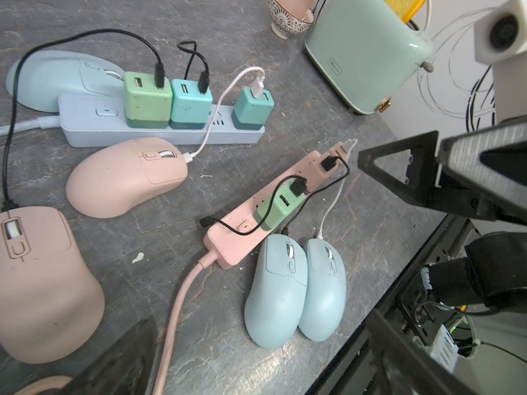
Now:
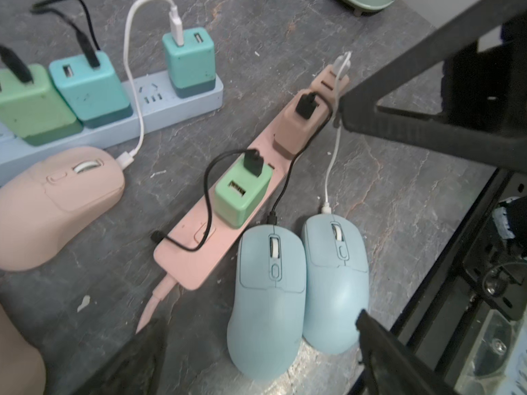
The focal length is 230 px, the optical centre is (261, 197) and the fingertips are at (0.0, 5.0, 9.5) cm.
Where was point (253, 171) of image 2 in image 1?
[295, 192]
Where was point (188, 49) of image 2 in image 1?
[259, 101]
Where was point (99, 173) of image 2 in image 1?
[174, 162]
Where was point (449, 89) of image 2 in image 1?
[418, 173]
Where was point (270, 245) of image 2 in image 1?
[287, 248]
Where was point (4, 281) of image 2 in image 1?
[76, 223]
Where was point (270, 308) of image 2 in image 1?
[285, 291]
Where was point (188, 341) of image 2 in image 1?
[214, 307]
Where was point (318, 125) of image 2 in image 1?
[337, 177]
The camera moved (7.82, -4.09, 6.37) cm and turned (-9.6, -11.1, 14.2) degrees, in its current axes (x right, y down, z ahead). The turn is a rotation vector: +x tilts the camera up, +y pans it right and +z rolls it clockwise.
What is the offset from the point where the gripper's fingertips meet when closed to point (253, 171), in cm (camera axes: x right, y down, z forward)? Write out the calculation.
Same point in image 1: (295, 192)
Lens distortion: small
With the camera's turn undone = (295, 192) rotated by (9.6, 11.1, -14.2) degrees = (336, 137)
Parallax in x = 336 − 253 = 83 px
Pixels from centre = 336 − 261 = 75 px
Depth = (focal length × move right − pixels from centre × move ahead) ÷ parallax = (230 × 7.82 − 75 × 6.37) ÷ 83 = (1798.6 − 477.75) ÷ 83 = 1320.85 ÷ 83 = 15.9 cm
Right of the camera = (x − centre x) × depth ÷ focal length = (253 − 261) × 15.9 ÷ 230 = -0.6 cm
Down from the camera = (y − centre y) × depth ÷ focal length = (171 − 197) × 15.9 ÷ 230 = -1.8 cm
Offset = (right, down, depth) − fingertips = (-0.6, -1.8, 15.9) − (0.0, 5.0, 9.5) = (-0.6, -6.8, 6.4) cm
Is that point where the fingertips would close? no
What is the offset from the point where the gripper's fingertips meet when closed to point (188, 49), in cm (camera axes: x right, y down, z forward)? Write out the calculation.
Same point in image 1: (259, 101)
Lens distortion: small
With the camera's turn undone = (259, 101) rotated by (9.6, 11.1, -14.2) degrees = (274, 49)
Parallax in x = 274 − 188 = 86 px
Pixels from centre = 274 − 261 = 13 px
Depth = (focal length × move right − pixels from centre × move ahead) ÷ parallax = (230 × 7.82 − 13 × 6.37) ÷ 86 = (1798.6 − 82.81) ÷ 86 = 1715.79 ÷ 86 = 20.0 cm
Right of the camera ≈ -6.3 cm
Down from the camera ≈ -12.1 cm
Offset = (right, down, depth) − fingertips = (-6.3, -12.1, 20.0) − (0.0, 5.0, 9.5) = (-6.3, -17.1, 10.5) cm
Is that point where the fingertips would close? no
